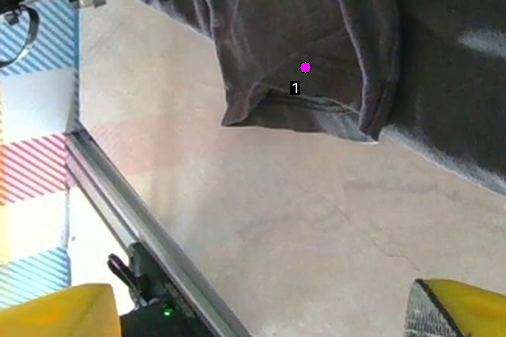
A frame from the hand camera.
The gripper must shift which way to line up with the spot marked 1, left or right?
Right
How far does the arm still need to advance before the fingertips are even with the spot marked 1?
Roughly 218 mm
